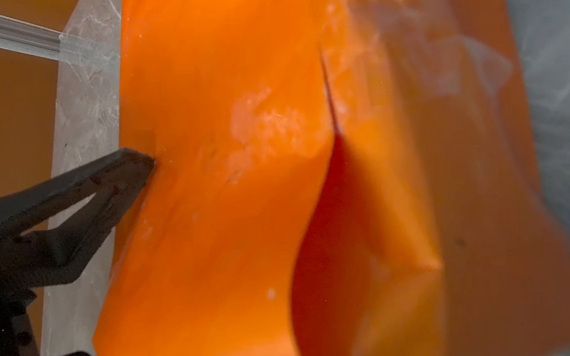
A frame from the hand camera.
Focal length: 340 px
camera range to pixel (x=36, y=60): 70.2 centimeters
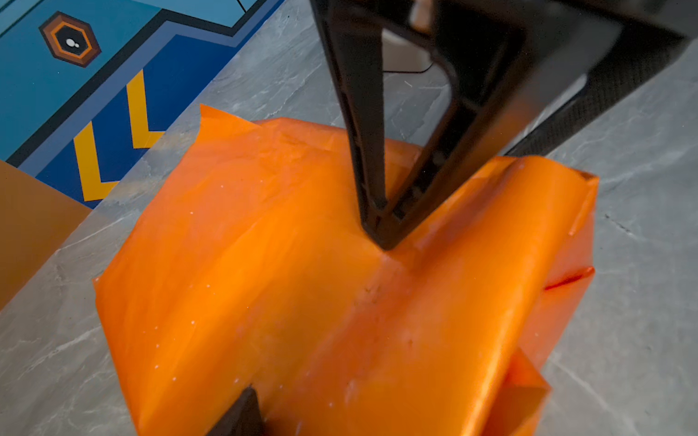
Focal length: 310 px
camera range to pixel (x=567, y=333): 13.2 centimeters
